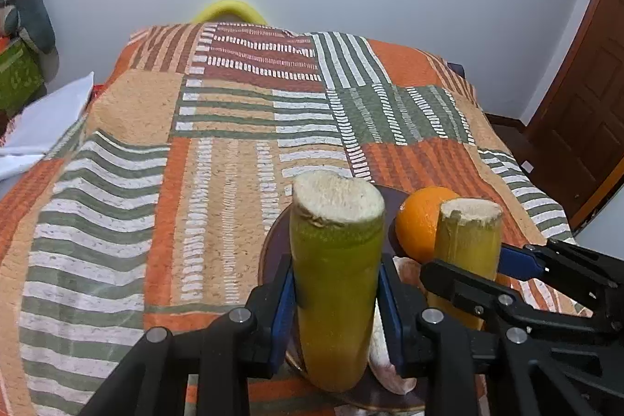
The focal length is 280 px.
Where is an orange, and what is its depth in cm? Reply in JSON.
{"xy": [415, 224], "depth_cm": 21.1}
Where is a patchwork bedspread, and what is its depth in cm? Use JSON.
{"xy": [143, 222], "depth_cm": 19.0}
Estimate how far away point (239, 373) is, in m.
0.057
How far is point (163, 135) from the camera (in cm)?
26.3
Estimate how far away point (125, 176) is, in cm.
21.4
